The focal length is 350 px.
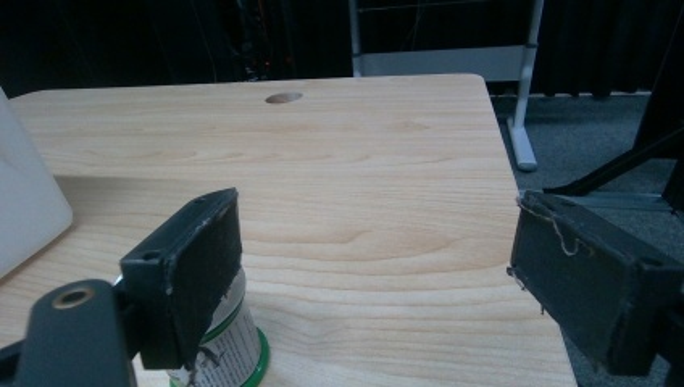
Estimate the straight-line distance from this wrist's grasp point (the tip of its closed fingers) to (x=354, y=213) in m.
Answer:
0.116

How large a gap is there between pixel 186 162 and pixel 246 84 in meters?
0.258

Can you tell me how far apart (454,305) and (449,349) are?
0.023 m

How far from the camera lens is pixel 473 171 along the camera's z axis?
25.8 cm

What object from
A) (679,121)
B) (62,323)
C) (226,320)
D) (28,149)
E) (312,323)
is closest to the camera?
(62,323)

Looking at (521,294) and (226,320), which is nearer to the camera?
(226,320)

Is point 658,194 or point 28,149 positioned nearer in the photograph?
point 28,149

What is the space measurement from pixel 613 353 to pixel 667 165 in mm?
1779

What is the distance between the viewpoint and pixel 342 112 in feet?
1.290

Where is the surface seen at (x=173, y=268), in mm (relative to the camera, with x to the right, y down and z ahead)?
(-31, 14, 64)

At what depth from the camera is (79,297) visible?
61 millimetres

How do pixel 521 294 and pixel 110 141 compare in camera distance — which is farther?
pixel 110 141

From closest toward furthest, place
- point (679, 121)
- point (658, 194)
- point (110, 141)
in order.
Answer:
point (110, 141) → point (679, 121) → point (658, 194)

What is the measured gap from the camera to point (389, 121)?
1.166 feet

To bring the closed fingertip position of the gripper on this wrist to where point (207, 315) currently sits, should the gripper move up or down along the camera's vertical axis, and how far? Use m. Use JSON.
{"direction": "down", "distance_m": 0.021}

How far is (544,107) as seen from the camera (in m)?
2.008

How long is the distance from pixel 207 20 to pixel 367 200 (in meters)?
1.915

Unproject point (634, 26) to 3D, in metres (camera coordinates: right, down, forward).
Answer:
(1.516, -0.862, 1.802)

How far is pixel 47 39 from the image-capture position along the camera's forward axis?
4.575ft

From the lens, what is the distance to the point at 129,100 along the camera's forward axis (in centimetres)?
52.6

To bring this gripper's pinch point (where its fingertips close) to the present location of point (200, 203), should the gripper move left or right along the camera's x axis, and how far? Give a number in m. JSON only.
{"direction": "left", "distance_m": 0.044}

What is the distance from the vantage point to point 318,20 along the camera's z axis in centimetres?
188.0

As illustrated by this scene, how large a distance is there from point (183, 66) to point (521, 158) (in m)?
1.750

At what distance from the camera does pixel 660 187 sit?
49.08 inches

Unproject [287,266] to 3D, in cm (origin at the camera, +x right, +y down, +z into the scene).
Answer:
(-2.9, 4.0, 19.1)

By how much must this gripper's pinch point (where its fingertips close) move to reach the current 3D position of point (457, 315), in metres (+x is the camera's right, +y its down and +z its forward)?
(0.043, 0.048, 0.043)

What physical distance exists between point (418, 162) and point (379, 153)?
0.035m
